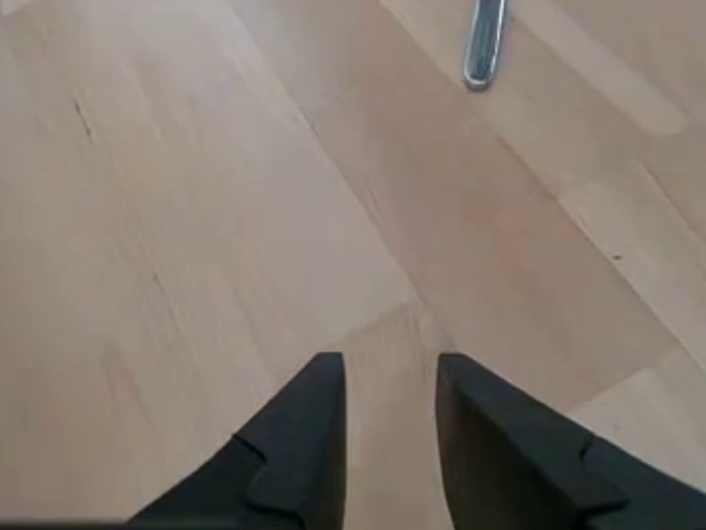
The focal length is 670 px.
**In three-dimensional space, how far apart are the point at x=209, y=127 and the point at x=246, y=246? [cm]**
Approximately 5.7 cm.

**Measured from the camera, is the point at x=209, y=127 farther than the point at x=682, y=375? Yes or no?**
Yes.

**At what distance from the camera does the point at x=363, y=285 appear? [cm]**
Approximately 19.6 cm.

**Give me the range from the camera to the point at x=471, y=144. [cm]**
Approximately 21.2 cm.

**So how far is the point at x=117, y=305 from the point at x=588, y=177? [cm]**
Approximately 15.0 cm.

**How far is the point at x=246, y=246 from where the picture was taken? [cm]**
Approximately 21.2 cm.

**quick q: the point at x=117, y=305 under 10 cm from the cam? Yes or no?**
No.

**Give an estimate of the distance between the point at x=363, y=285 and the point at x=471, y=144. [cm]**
Approximately 5.8 cm.

